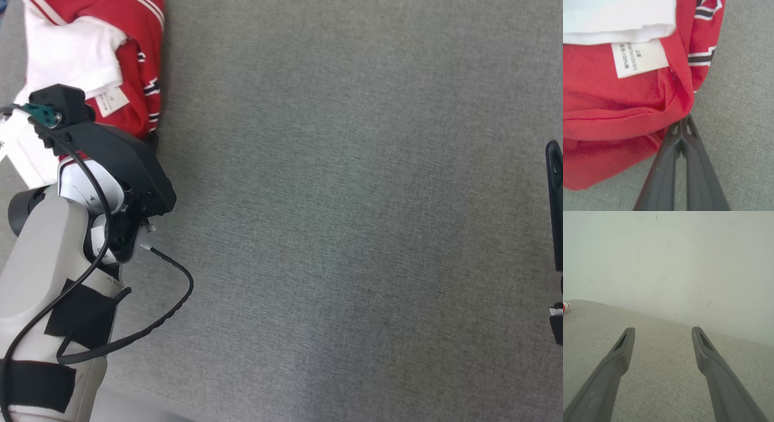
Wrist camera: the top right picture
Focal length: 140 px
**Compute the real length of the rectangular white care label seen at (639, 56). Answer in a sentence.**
Measured end to end, the rectangular white care label seen at (639, 56) is approximately 3.1 centimetres.

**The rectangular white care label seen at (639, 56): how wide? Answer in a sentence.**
A gripper closing on the rectangular white care label seen at (639, 56) needs an opening of about 1.8 centimetres.

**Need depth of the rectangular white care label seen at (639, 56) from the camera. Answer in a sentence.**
The range from the camera to the rectangular white care label seen at (639, 56) is 8.8 centimetres.

